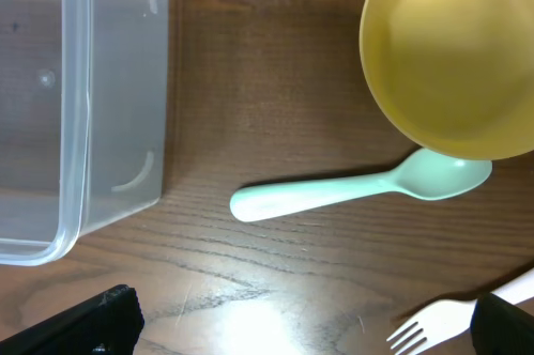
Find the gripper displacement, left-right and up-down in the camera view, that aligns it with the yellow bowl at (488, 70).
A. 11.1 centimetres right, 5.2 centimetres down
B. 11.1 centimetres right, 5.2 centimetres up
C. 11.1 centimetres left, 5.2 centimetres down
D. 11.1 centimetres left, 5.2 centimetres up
B
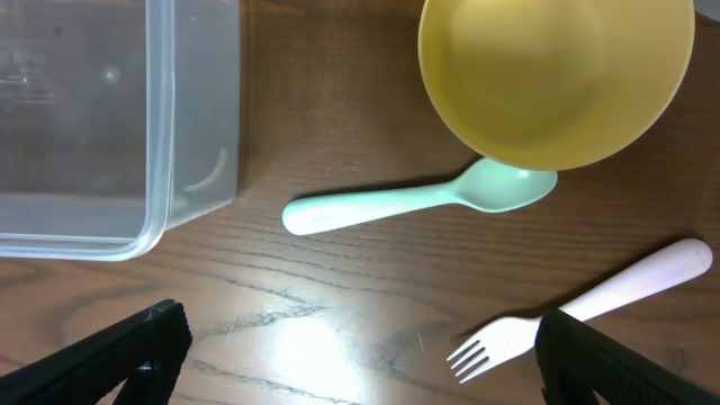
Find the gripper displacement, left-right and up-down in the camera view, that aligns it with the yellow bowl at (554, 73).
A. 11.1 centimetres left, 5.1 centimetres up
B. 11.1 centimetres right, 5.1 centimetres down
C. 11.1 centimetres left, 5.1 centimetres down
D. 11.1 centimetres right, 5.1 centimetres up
D
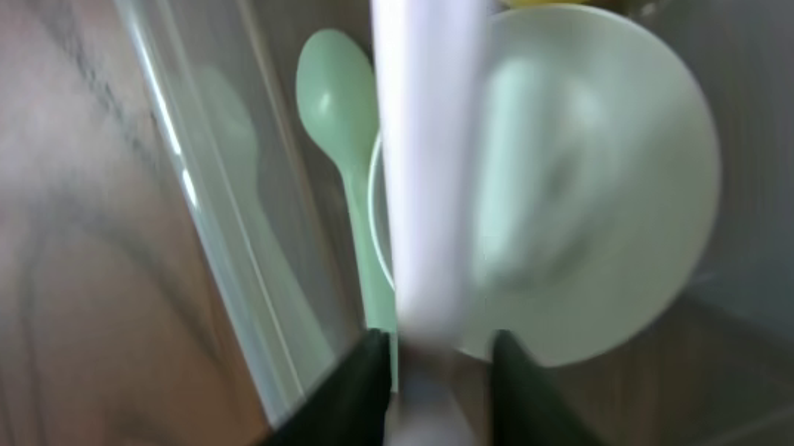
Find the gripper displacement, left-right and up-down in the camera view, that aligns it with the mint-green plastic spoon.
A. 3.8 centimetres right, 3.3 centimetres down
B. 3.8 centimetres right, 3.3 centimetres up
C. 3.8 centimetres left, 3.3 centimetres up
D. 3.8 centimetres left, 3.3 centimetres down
C
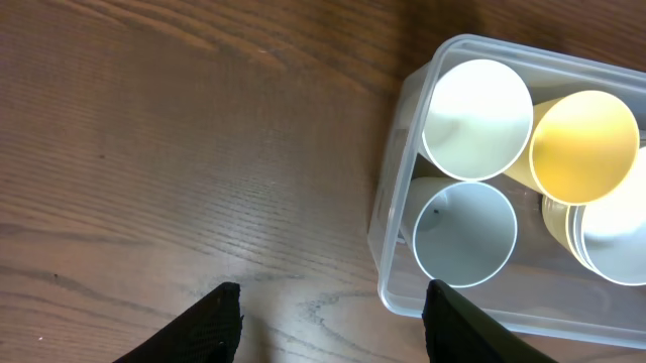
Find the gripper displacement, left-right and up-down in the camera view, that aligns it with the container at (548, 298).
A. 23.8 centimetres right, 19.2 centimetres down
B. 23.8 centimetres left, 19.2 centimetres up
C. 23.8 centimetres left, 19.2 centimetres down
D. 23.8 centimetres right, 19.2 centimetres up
A
